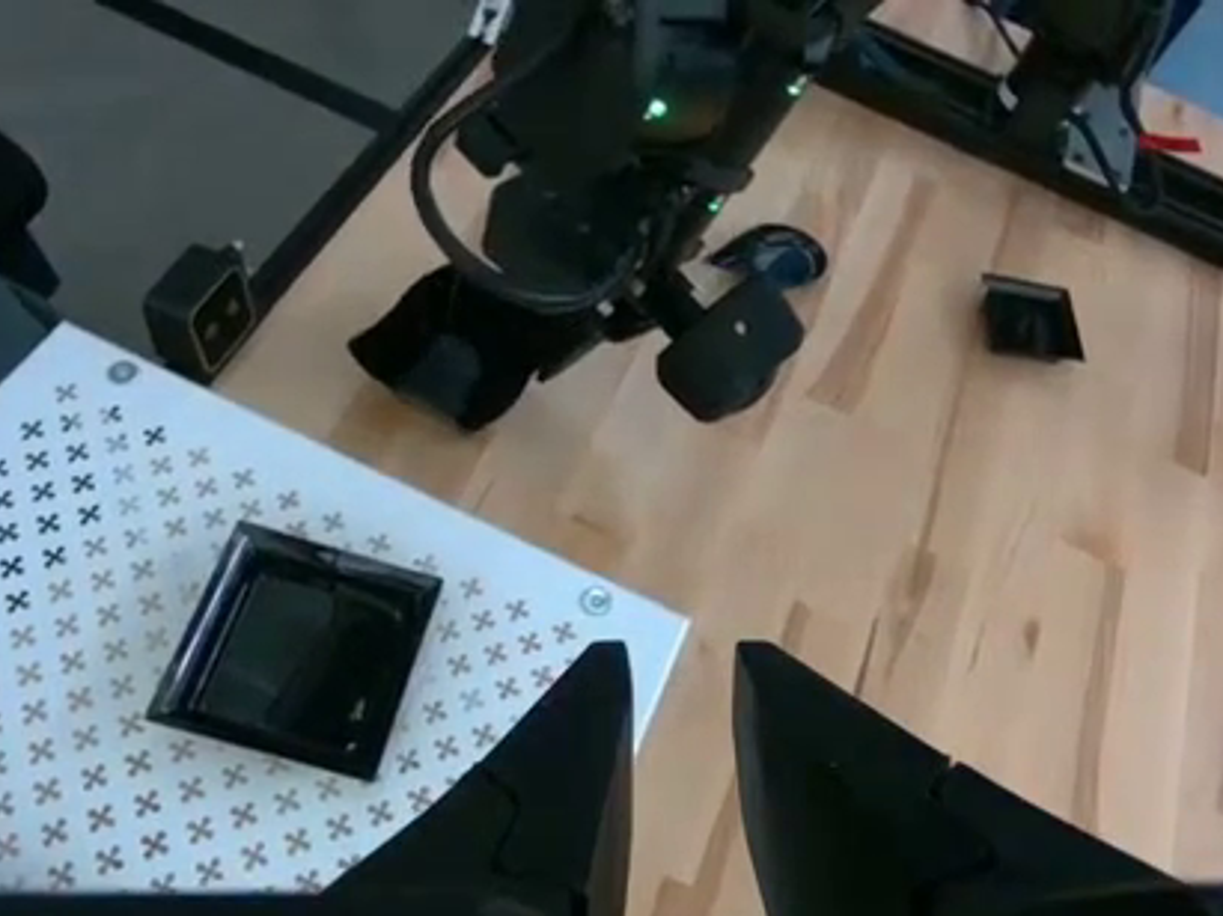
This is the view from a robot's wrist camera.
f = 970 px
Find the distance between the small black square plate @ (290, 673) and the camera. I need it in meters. Roughly 0.267m.
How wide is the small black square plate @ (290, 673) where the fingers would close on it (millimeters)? I'd say 61mm.
